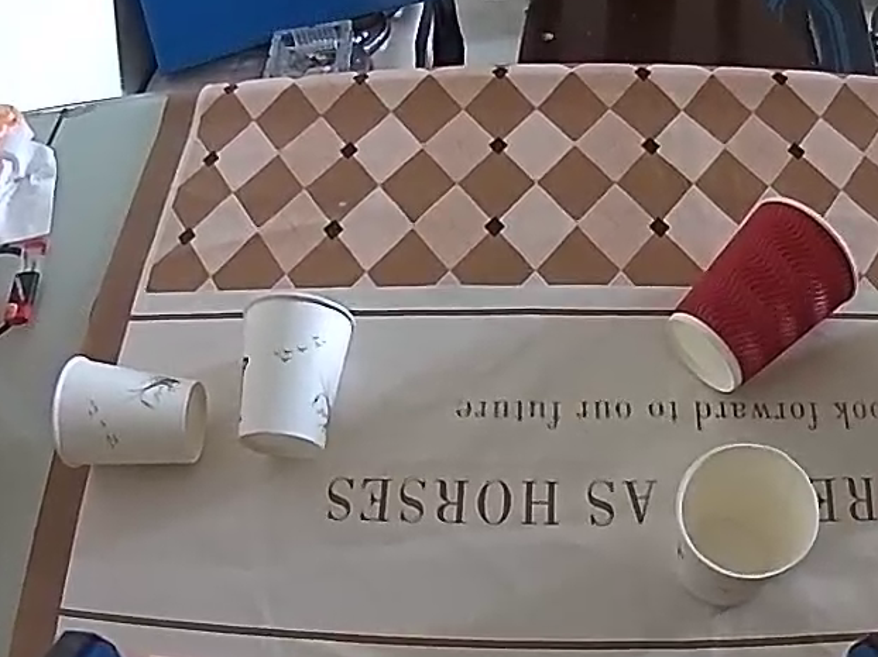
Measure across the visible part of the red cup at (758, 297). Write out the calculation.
True size ≈ 7.4 cm
Opposite edges: (717, 256), (799, 338)
Size in pixels = √((799 − 717)² + (338 − 256)²) = 116 px
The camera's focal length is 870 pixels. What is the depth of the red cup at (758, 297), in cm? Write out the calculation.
Distance = focal length × true size ÷ size in pixels = 870 × 7.4 ÷ 116 = 55.5 cm
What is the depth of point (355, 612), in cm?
50.7
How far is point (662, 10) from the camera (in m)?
1.300
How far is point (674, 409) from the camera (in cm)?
55.8
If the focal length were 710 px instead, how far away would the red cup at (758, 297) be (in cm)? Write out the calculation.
Distance = focal length × true size ÷ size in pixels = 710 × 7.4 ÷ 116 = 45.3 cm
